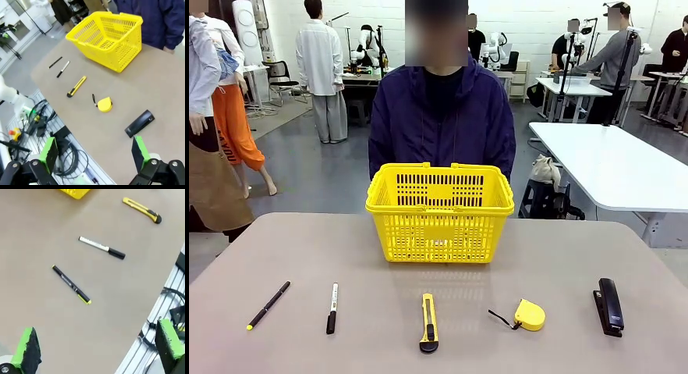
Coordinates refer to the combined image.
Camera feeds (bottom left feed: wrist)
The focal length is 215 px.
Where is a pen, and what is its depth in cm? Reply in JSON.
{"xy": [72, 285], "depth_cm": 53.2}
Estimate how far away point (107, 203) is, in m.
0.670
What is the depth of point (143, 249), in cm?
61.9
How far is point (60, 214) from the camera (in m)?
0.622
